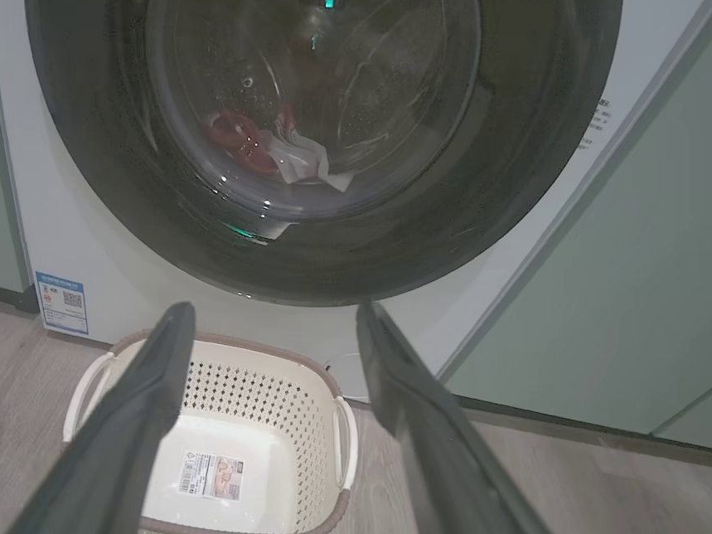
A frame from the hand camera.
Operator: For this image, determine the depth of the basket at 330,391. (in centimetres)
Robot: Approx. 53.6 cm
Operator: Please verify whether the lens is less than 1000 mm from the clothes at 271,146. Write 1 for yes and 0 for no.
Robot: 1
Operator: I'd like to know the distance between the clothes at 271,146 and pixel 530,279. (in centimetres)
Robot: Approx. 37.6 cm
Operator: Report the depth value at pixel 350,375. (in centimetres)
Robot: Approx. 64.9 cm
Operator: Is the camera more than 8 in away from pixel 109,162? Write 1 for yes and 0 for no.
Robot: 1
